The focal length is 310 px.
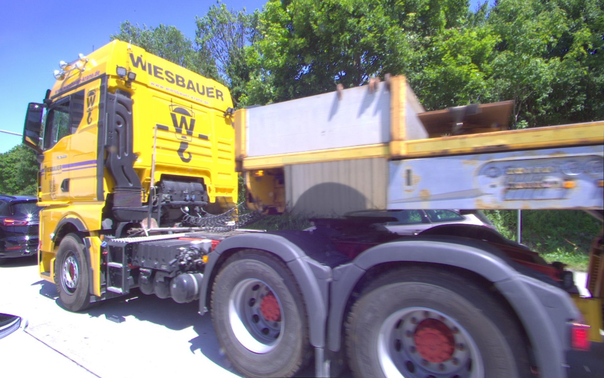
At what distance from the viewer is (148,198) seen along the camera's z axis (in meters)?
4.61

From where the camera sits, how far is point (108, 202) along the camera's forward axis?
4.32 meters

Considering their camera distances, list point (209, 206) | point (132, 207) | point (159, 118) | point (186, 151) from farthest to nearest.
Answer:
point (209, 206) → point (186, 151) → point (159, 118) → point (132, 207)

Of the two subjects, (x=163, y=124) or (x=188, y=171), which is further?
(x=188, y=171)

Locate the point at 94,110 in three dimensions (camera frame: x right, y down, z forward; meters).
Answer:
(-2.74, -1.07, 4.07)

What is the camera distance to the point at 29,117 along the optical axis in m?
4.63

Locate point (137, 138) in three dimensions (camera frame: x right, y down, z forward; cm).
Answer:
(-230, -75, 431)

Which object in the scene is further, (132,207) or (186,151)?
(186,151)

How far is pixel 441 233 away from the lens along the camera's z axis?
3459mm

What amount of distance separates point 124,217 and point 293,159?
9.81 feet

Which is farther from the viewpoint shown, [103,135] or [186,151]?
[186,151]

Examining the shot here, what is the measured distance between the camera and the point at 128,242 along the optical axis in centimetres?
364

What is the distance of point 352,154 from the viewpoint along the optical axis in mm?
2055

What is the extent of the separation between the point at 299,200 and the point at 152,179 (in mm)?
2811

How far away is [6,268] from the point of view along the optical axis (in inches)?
270

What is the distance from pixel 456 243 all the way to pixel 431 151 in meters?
1.80

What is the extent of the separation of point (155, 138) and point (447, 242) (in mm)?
3957

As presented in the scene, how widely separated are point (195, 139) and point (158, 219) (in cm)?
145

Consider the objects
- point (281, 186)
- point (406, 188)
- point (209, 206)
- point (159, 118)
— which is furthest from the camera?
point (209, 206)

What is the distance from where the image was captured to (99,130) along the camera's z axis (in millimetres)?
3965

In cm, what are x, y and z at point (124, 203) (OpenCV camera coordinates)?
(-238, 12, 412)

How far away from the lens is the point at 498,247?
3017mm

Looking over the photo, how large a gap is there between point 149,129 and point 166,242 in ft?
5.38
